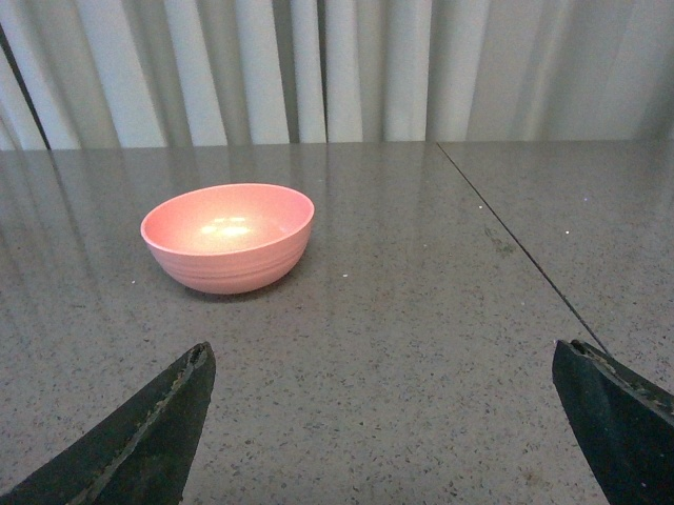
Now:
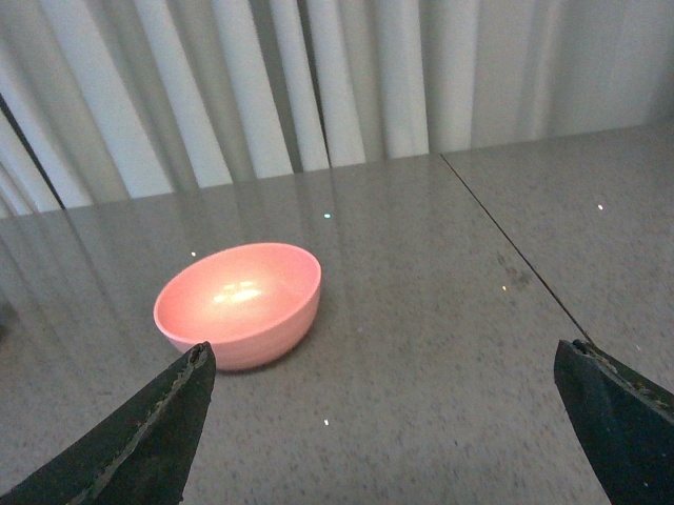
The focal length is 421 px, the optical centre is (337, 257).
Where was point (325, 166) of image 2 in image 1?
[323, 141]
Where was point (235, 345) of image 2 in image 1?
[219, 261]
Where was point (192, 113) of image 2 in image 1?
[195, 68]
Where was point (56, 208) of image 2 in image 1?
[41, 148]
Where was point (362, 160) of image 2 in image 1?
[360, 139]
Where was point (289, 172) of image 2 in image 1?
[285, 141]
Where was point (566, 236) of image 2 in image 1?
[551, 219]
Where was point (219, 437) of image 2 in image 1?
hidden
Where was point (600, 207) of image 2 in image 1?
[585, 199]
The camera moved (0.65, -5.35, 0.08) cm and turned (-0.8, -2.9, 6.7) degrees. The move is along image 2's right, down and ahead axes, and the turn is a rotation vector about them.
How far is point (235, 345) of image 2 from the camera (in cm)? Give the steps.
Match in image 1: (219, 261)
Lens distortion: small
Without the rotation = (219, 261) rotated by (0.8, 2.9, -6.7) degrees = (243, 267)
Shift in y = 267 − 345 = -78 px
Pixels from centre = 267 − 257 = 10 px
Depth = (focal length × move down − pixels from centre × move ahead) ÷ shift = (421 × (-5.35) − 10 × 0.08) ÷ (-78) = (-2252.35 − 0.8) ÷ (-78) = -2253.15 ÷ (-78) = 28.9 cm
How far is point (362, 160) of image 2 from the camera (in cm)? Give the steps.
Match in image 1: (360, 139)
Lens distortion: small
Without the rotation = (360, 139) rotated by (0.8, 2.9, -6.7) degrees = (367, 129)
Shift in y = 129 − 160 = -31 px
Pixels from centre = 129 − 257 = -128 px
Depth = (focal length × move down − pixels from centre × move ahead) ÷ shift = (421 × (-5.35) − (-128) × 0.08) ÷ (-31) = (-2252.35 − (-10.24)) ÷ (-31) = -2242.11 ÷ (-31) = 72.3 cm
